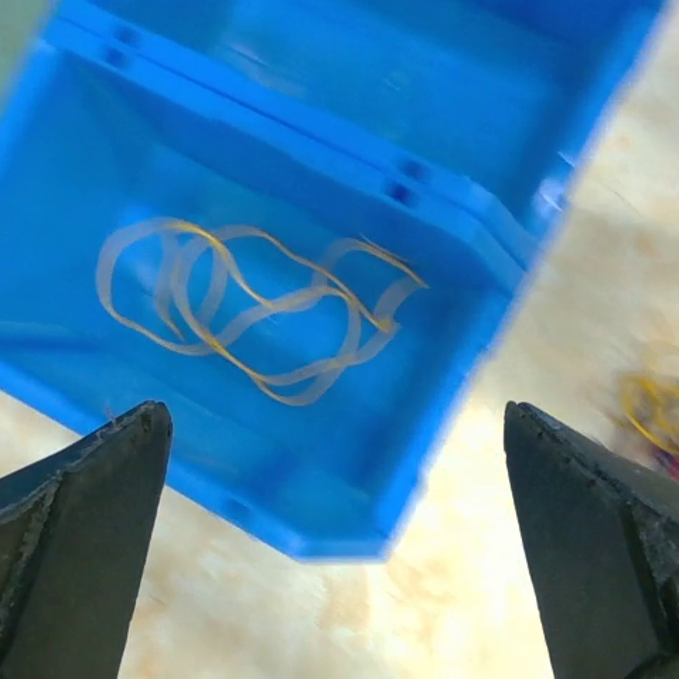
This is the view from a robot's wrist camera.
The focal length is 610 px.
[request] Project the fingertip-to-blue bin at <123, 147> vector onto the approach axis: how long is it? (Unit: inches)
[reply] 8.4 inches.
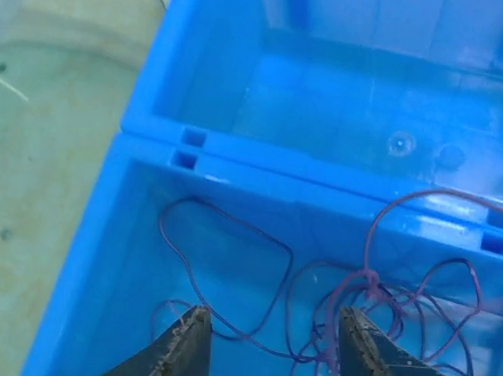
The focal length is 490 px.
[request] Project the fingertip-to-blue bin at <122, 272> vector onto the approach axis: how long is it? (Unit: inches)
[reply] 2.7 inches.
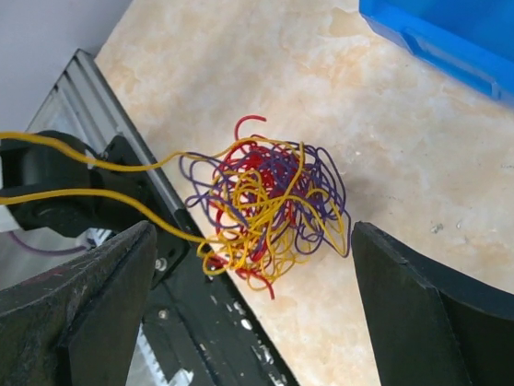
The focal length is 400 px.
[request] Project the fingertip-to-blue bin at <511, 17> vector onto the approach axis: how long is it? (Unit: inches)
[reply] 7.4 inches.
